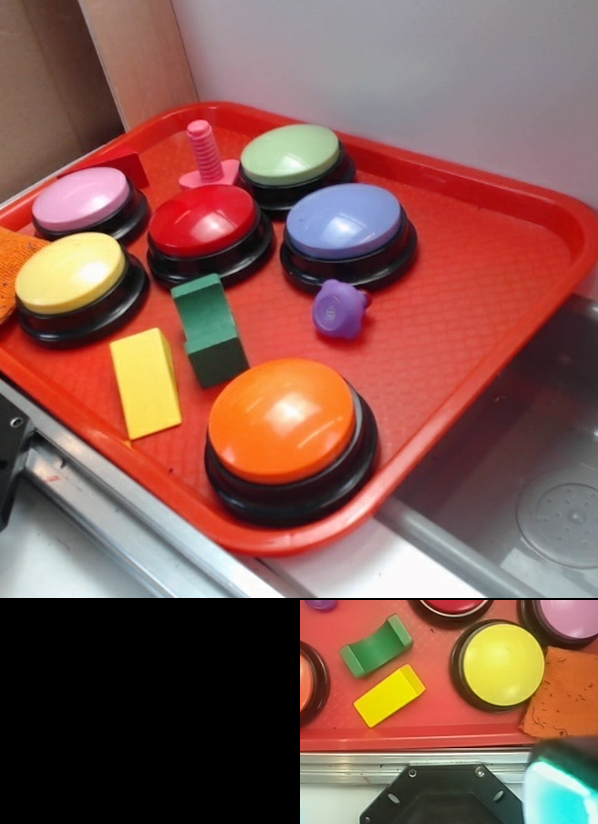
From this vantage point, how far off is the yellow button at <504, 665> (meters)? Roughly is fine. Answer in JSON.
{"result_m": 0.26}
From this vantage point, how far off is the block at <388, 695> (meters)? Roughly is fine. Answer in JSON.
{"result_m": 0.27}
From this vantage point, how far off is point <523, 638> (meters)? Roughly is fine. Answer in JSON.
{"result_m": 0.26}
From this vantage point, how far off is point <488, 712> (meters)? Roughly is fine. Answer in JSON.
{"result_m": 0.30}
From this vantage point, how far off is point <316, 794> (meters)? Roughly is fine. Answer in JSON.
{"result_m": 0.28}
